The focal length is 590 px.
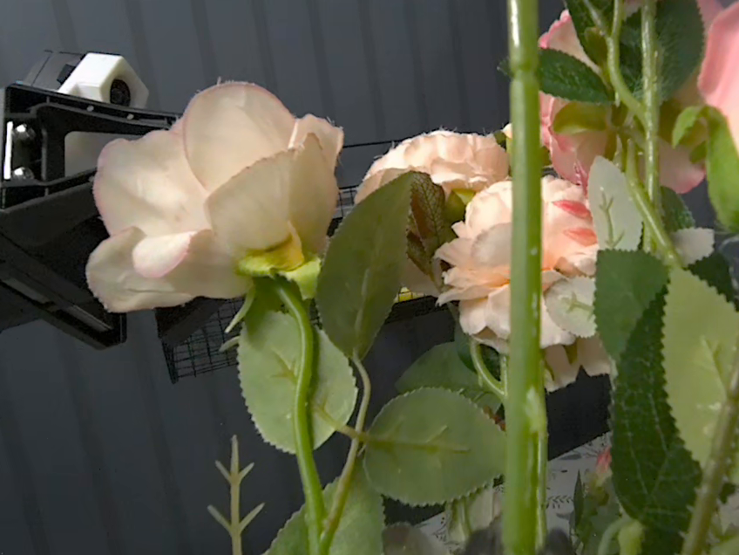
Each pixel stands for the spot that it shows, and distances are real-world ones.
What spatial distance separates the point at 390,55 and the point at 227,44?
0.174m

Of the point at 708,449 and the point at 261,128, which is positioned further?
the point at 261,128

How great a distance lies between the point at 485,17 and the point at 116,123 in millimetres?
564

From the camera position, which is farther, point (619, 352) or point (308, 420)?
point (308, 420)

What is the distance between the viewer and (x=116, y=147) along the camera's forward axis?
0.207m

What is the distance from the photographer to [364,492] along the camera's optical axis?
19.2 centimetres

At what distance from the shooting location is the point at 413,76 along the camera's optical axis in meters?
0.711

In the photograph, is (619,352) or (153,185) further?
(153,185)

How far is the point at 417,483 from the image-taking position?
19.5 centimetres

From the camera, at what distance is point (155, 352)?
2.260 feet

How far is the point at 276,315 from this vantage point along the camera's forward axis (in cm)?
21.3

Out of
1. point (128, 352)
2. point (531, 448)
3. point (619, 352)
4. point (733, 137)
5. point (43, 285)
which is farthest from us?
point (128, 352)

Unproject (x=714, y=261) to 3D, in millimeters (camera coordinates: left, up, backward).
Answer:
(-99, 4, -152)

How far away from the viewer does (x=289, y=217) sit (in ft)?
0.666

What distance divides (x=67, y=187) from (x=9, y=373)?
1.489 ft

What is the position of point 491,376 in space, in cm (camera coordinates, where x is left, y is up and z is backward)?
(-4.6, -3.4, -21.5)

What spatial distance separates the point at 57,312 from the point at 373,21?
49.2 centimetres

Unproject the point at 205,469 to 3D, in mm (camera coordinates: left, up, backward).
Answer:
(163, -191, -722)

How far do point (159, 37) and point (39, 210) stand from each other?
1.422 ft

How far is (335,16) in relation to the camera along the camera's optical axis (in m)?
0.678

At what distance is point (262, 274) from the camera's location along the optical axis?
204 mm

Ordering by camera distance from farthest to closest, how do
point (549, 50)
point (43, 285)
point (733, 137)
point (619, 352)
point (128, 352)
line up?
point (128, 352), point (43, 285), point (549, 50), point (619, 352), point (733, 137)

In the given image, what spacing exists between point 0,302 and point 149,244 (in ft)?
0.461
